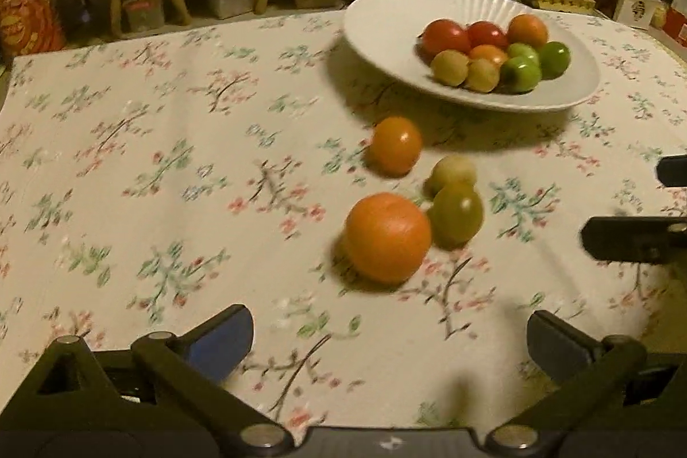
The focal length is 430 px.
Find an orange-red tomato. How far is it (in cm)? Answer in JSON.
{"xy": [395, 145], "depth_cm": 24.4}
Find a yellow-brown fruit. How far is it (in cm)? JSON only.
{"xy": [451, 172], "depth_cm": 23.5}
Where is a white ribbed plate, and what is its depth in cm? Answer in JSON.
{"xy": [392, 17], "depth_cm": 34.2}
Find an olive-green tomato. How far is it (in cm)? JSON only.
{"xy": [456, 214], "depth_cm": 21.6}
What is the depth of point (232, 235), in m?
0.213
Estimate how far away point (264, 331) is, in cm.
18.2
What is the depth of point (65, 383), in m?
0.068
